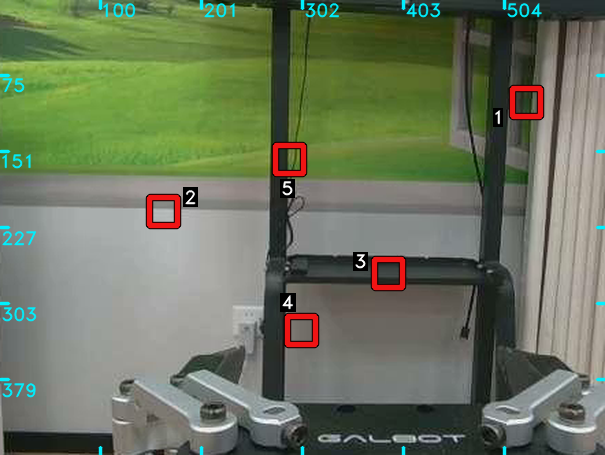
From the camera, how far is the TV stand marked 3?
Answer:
1.17m
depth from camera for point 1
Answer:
1.31m
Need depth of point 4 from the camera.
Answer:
1.44m
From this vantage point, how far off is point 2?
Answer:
1.43m
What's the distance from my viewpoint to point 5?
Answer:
1.39m
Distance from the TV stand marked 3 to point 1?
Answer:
0.58m
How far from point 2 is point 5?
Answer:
0.36m
